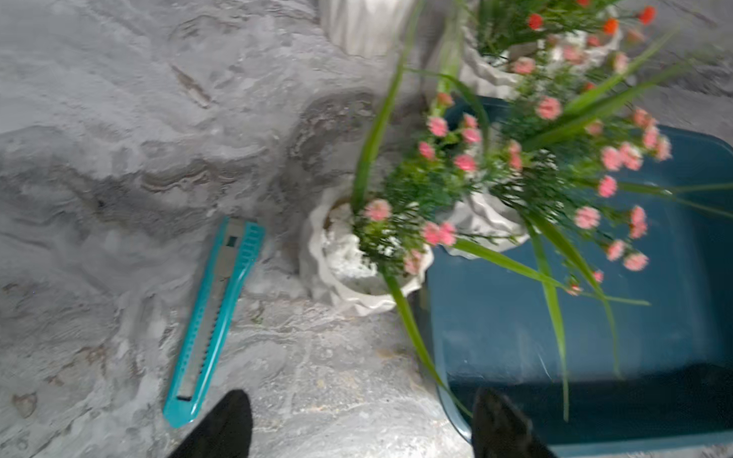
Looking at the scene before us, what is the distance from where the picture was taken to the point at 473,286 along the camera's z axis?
0.31 m

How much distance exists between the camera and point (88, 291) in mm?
243

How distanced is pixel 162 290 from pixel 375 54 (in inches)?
11.11

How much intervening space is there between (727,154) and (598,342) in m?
0.22

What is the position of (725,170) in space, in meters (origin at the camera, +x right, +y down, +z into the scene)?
(0.370, -0.056, 0.348)

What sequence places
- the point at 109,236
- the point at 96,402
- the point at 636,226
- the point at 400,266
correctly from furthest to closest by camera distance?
the point at 109,236
the point at 96,402
the point at 636,226
the point at 400,266

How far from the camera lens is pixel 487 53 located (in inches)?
10.36

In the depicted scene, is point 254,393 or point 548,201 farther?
point 254,393

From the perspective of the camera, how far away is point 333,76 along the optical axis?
1.090 ft

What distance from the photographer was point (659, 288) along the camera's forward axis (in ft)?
1.20

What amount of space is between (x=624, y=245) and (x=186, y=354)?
0.29 m

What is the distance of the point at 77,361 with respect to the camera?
0.23 meters

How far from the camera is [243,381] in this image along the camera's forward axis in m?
0.25

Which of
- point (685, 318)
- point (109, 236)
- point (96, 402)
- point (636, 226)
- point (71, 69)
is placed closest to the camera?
point (636, 226)

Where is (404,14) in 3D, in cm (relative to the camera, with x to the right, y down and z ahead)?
(3.5, -18.7, 31.1)

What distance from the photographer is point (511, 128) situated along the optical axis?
201 millimetres

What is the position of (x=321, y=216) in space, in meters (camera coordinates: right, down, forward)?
(-0.029, -0.008, 0.214)

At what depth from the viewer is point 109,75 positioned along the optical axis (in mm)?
281

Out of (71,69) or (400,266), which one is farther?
(71,69)

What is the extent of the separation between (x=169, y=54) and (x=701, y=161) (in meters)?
0.54
